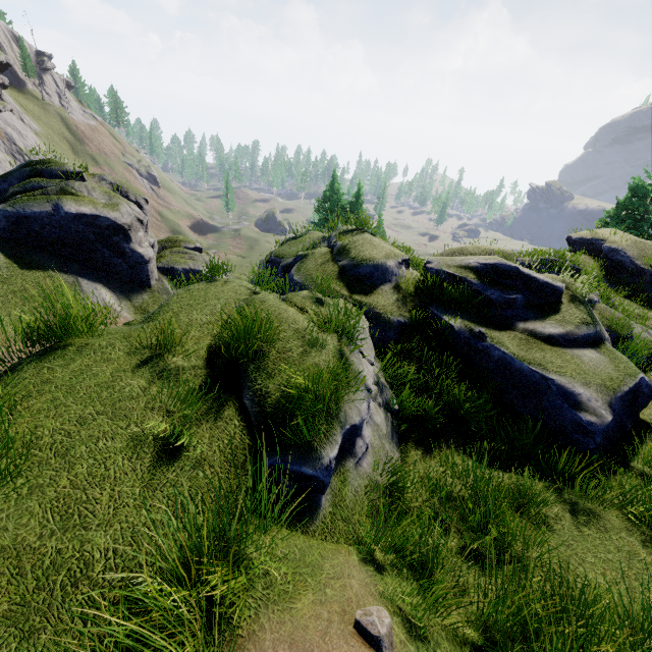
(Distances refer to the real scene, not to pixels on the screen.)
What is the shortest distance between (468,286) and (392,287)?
6.71 ft

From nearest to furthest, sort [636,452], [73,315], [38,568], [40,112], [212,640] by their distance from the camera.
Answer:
[212,640] → [38,568] → [73,315] → [636,452] → [40,112]

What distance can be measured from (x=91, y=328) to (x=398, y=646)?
5229 millimetres

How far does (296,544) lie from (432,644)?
1457 mm

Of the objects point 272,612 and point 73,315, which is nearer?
point 272,612

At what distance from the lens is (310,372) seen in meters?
4.76

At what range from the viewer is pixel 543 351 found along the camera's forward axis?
7.10 meters

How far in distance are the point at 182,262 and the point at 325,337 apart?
1734 cm

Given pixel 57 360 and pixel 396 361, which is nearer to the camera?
pixel 57 360

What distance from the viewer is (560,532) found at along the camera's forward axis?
15.4 feet

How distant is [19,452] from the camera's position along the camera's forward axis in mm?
2715

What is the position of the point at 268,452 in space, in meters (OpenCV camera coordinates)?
(-0.69, 1.51, 3.88)

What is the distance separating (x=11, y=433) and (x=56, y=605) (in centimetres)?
165

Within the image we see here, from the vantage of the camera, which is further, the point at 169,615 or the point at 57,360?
the point at 57,360

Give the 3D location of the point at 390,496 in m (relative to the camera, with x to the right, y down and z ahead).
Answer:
(1.00, 2.63, 5.03)

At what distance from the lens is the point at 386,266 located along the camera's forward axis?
949 centimetres

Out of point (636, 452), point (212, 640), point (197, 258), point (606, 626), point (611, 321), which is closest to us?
point (212, 640)

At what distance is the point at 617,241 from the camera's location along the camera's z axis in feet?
63.1

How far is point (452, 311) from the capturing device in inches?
348

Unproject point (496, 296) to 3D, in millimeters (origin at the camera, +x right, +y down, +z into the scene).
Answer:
(4380, -745, 8367)

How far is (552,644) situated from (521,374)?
4831mm

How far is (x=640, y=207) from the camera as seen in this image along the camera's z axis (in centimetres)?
2727

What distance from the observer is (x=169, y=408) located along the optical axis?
12.8 ft
